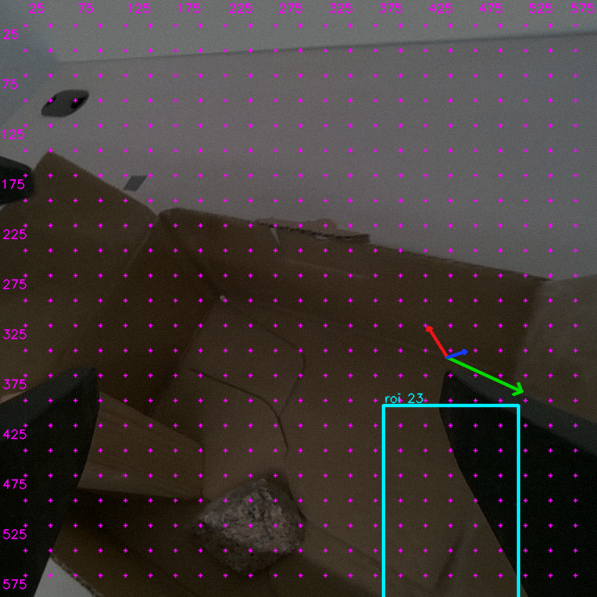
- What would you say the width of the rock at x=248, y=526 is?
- Maybe 5.8 cm.
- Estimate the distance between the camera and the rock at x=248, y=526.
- About 27.0 cm.
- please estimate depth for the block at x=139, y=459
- 25.8 cm or so.
